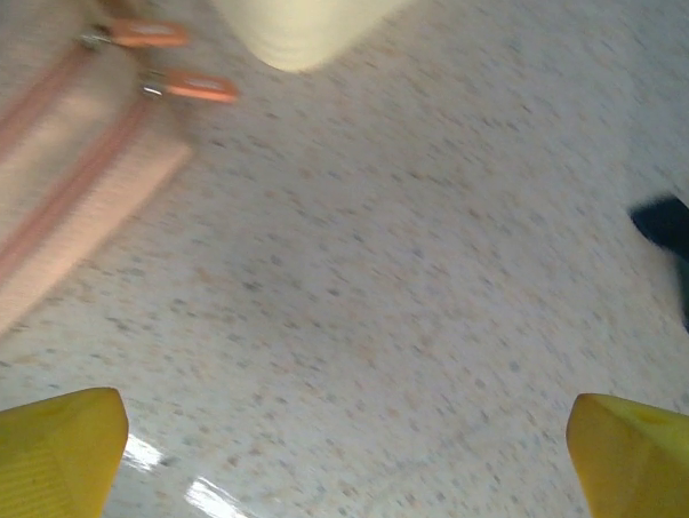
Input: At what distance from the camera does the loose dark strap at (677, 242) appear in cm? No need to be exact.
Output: Maybe 22 centimeters.
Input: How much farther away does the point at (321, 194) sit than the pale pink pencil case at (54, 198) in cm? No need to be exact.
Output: Depth difference is 5 centimeters.
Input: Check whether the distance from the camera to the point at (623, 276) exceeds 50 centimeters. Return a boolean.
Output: false
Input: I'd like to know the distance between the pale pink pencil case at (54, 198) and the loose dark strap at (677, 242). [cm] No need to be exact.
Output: Close to 27 centimeters.
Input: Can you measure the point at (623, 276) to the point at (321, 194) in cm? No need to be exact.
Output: Close to 15 centimeters.
